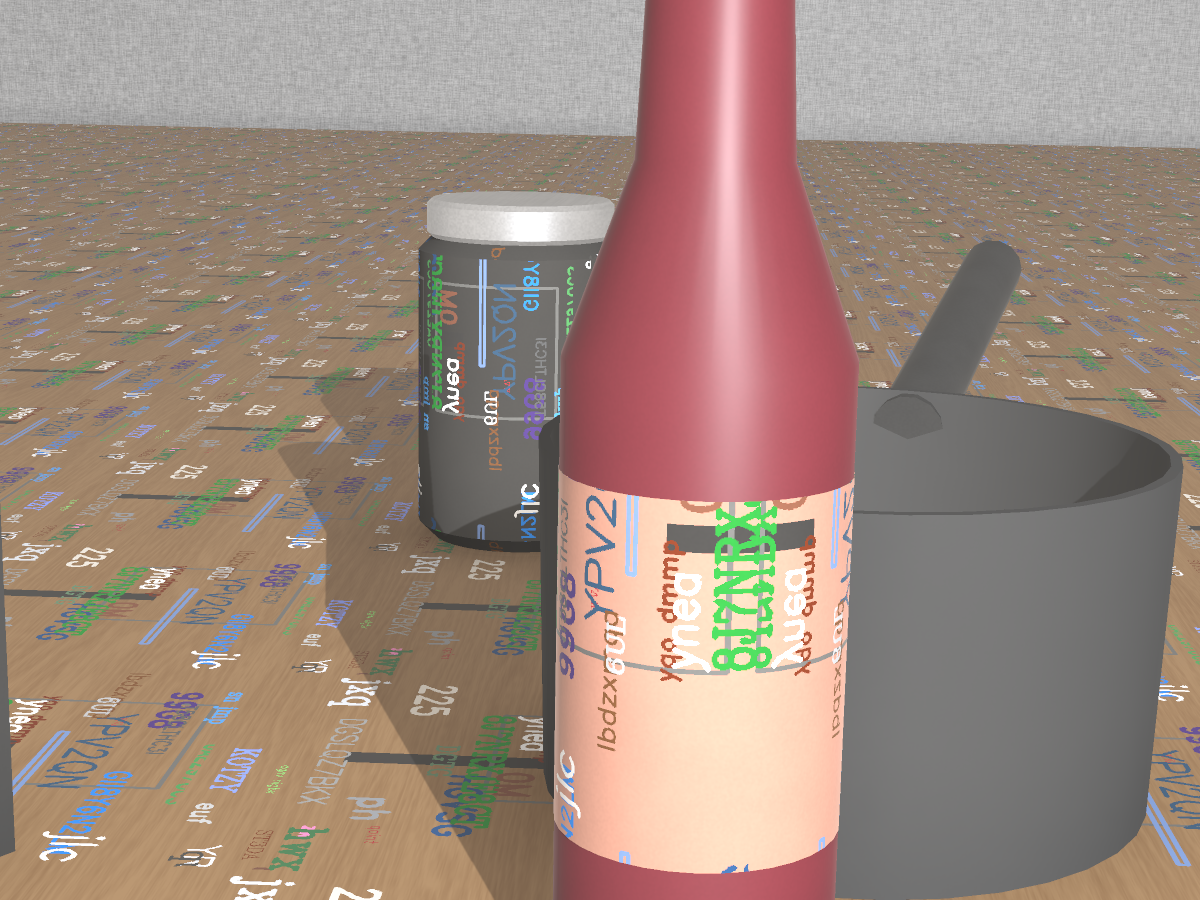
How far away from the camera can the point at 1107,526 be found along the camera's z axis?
0.480m

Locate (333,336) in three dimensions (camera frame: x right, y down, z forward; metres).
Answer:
(-0.174, -0.074, 1.327)

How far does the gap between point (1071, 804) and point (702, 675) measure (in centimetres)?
14.7

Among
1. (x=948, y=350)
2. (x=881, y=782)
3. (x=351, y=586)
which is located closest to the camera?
(x=881, y=782)

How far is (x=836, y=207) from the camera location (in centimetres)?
235.9

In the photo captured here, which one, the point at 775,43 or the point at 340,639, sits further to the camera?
the point at 340,639

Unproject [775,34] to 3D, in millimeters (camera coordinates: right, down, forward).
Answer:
(33, -79, 384)

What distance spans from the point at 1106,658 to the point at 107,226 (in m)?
1.642

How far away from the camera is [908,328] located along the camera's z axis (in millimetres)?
1412

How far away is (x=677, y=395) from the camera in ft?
1.247

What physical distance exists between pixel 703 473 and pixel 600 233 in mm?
411

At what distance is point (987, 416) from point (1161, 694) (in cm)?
10.9

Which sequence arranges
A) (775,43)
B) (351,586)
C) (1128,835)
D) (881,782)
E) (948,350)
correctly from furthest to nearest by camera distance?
(351,586)
(948,350)
(1128,835)
(881,782)
(775,43)

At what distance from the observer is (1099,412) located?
111.2 centimetres

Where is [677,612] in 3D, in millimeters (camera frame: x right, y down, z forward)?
(15, 31, 388)

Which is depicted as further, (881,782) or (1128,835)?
(1128,835)

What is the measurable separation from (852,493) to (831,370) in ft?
0.098

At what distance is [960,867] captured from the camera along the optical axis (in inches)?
19.05

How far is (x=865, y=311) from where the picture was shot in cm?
149.3

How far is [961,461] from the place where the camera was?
61.7 cm

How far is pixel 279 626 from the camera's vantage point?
2.270 feet

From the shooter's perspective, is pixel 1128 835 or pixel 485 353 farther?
pixel 485 353

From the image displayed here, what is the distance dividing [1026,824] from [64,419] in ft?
2.217
